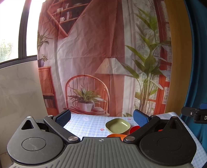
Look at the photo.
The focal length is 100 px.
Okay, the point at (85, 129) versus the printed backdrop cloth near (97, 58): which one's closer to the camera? The point at (85, 129).
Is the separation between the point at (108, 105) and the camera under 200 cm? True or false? True.
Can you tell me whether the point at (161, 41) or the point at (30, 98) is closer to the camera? The point at (161, 41).
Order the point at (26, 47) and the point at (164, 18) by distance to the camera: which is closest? The point at (164, 18).
